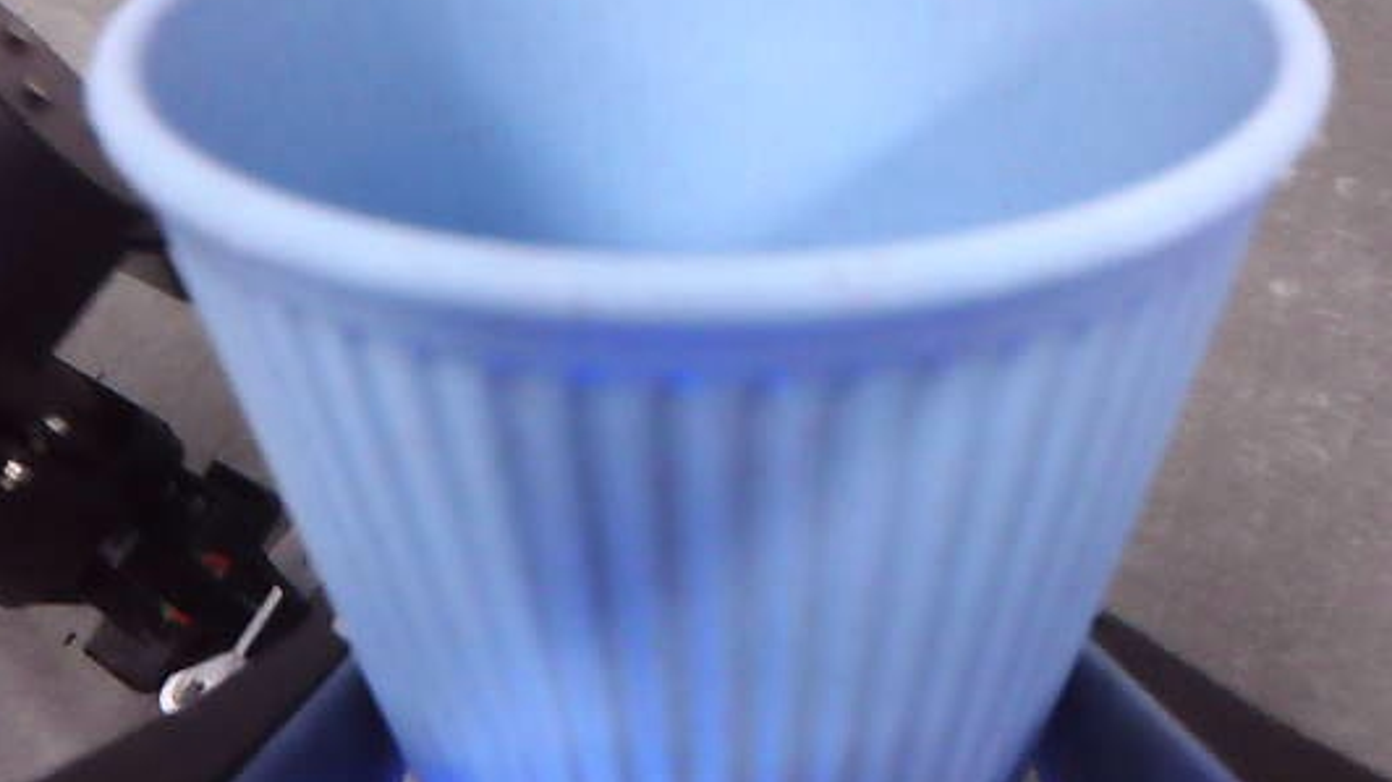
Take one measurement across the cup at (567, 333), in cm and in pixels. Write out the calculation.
Real size ≈ 6.9 cm
Endpoints: (94, 120), (1108, 577)
Size in the image = √((1108 - 94)² + (577 - 120)²) = 1112 px
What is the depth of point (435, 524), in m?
0.065
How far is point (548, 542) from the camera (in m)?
0.063
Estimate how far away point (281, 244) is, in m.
0.055
